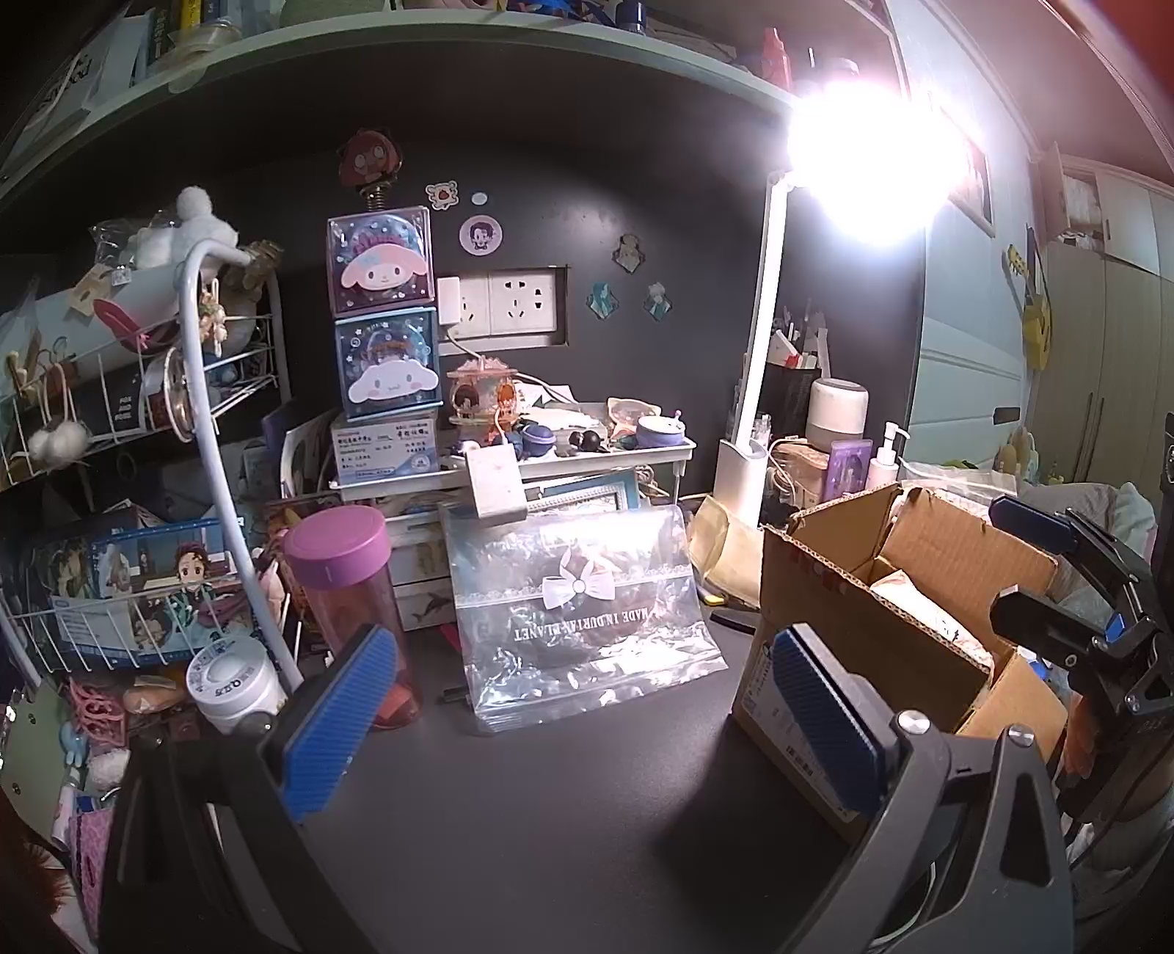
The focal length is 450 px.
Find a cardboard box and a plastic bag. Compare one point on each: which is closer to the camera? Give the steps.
Cardboard box: at (837, 548), depth ≈ 27.6 cm
Plastic bag: at (577, 610), depth ≈ 37.0 cm
Compare the depths: 27.6 < 37.0
Closer: cardboard box
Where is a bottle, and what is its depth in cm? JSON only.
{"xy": [882, 468], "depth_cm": 51.8}
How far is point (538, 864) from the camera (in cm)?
20.7
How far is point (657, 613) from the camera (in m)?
0.394
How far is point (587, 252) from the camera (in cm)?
49.8
